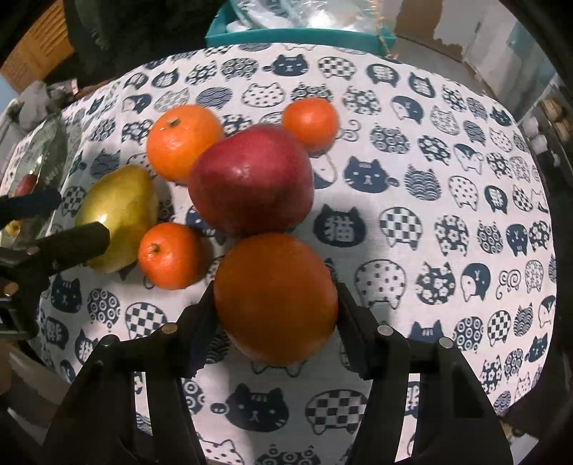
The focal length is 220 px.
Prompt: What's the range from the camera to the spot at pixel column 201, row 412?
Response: Around 4.0 inches

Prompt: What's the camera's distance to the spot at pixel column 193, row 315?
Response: Around 3.3 inches

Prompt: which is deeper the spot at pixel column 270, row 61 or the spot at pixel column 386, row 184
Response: The spot at pixel column 270, row 61

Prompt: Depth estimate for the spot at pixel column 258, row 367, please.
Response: Around 4.7 inches

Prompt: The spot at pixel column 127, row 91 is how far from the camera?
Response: Around 7.4 inches

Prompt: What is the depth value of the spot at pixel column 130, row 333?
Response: Around 5.1 inches

